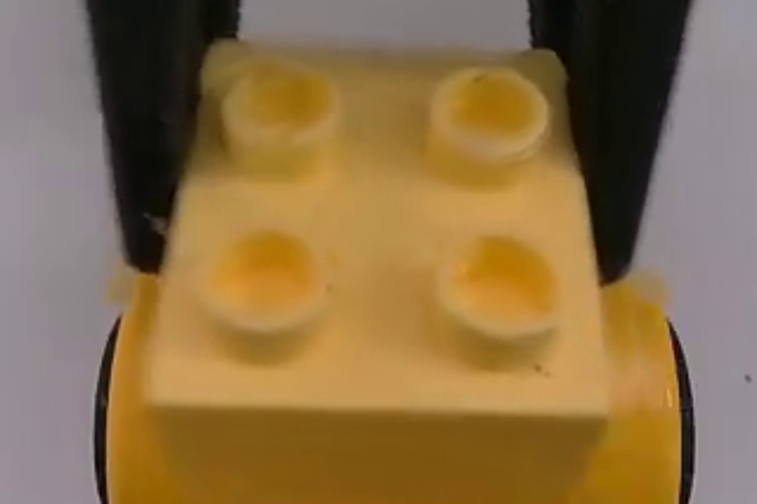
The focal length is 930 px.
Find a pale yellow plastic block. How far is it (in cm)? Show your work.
Position in the image: (379, 330)
Endpoints: (164, 274), (597, 284)
Span in the image = √((597 − 164)² + (284 − 274)²) = 433 px
Actual span ≈ 3.4 cm
Distance from the camera = focal length × actual span / span in the image = 930 × 3.4 / 433 = 7.3 cm
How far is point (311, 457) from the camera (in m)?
0.073
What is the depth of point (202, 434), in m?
0.070
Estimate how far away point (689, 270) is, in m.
0.141
